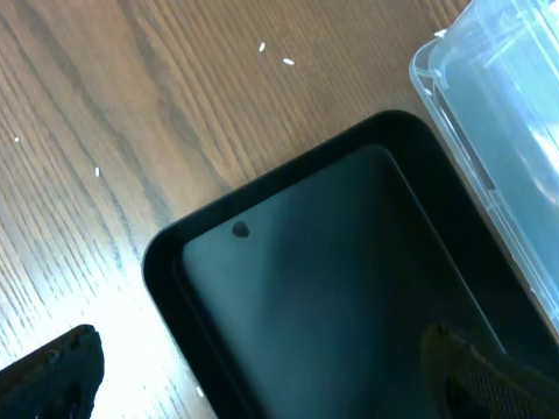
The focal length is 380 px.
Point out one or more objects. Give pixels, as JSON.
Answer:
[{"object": "clear tub", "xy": [537, 139]}]

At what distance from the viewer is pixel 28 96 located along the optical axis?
0.247 m

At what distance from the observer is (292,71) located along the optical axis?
270 mm

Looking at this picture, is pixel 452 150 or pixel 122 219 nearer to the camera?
pixel 122 219

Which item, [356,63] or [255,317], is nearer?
[255,317]

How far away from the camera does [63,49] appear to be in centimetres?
25.3

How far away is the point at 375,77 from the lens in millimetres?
276

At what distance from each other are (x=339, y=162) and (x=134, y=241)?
0.148 meters

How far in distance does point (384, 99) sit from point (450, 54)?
0.192ft

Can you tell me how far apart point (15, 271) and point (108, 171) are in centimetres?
8.8

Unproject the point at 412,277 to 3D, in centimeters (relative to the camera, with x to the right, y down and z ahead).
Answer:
(9.0, 4.6, 26.2)

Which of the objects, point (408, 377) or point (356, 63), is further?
point (356, 63)

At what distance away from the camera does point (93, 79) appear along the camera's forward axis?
0.253m

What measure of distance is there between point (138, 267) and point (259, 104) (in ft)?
0.453

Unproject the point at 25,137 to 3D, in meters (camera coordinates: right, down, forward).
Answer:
(-0.171, -0.048, 0.244)

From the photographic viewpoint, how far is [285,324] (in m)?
0.250

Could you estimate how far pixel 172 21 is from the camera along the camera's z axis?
264 millimetres

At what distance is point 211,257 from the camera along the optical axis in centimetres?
24.7
